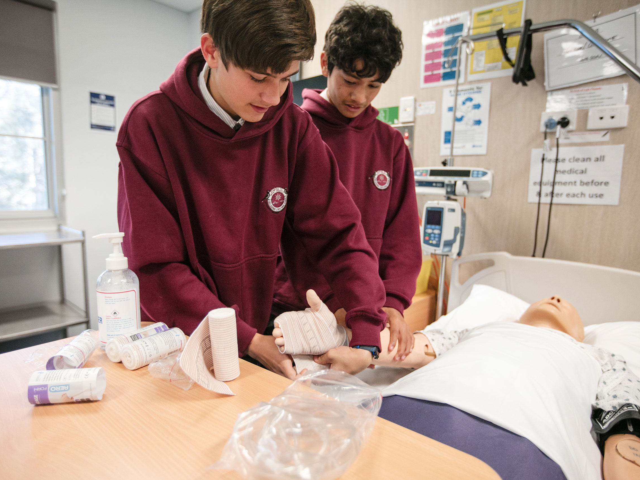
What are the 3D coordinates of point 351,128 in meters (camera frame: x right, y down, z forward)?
(0.10, -0.35, 1.25)

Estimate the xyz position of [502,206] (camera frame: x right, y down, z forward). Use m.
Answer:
(0.96, -0.18, 2.11)

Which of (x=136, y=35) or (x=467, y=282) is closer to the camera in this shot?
(x=467, y=282)

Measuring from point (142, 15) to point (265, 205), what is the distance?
3.25 metres

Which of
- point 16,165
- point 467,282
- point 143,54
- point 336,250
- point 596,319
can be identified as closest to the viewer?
point 336,250

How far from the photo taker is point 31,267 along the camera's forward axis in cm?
274

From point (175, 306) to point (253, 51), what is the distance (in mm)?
502

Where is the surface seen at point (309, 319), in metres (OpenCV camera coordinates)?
(-0.02, 0.17, 0.83)

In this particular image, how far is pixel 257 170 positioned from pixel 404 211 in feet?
1.94

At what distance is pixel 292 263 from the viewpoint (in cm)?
114

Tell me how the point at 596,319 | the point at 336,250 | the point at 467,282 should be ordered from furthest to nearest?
1. the point at 467,282
2. the point at 596,319
3. the point at 336,250

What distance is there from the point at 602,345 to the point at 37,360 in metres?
1.74

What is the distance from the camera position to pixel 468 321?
5.86ft

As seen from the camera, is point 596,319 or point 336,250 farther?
point 596,319

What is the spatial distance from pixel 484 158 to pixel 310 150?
4.85 feet

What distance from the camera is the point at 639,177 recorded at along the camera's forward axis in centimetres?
173

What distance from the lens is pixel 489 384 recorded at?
95cm

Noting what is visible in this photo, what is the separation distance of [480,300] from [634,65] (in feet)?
3.50

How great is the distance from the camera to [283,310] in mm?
1161

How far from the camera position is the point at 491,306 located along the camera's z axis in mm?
1837

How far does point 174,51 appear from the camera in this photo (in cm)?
354

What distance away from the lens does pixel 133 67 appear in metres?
3.22
